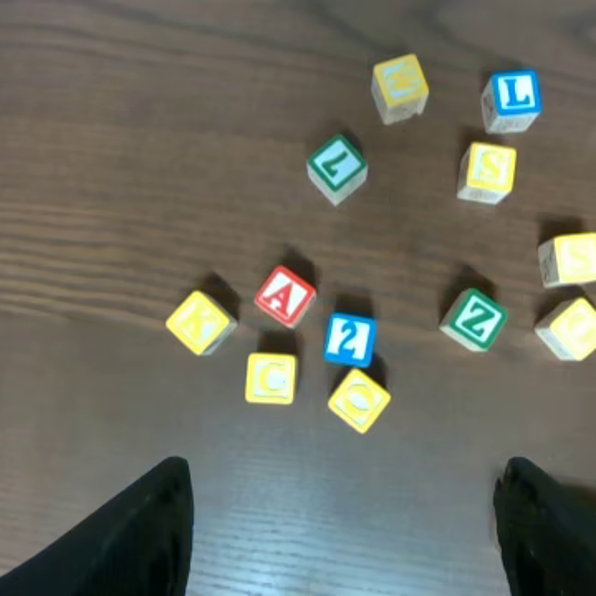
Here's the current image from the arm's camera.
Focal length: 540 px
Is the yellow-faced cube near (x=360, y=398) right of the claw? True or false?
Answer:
True
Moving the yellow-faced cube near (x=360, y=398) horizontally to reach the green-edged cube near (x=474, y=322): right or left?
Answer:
right
